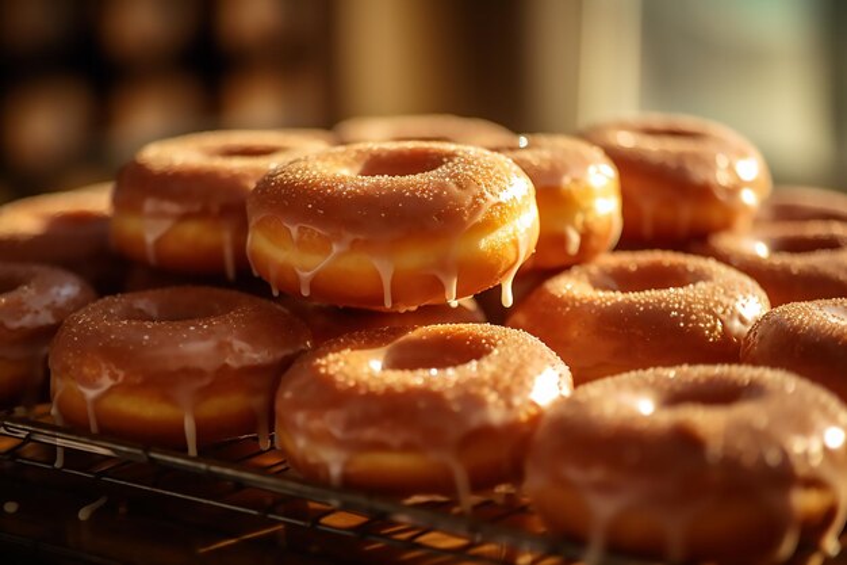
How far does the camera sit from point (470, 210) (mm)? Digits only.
515
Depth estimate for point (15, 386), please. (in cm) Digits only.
56.1
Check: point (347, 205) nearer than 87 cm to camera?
Yes.
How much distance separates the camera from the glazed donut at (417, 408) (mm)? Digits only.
463
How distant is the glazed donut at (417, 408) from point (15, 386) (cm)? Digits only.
17.6
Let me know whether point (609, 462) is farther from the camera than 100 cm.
No.
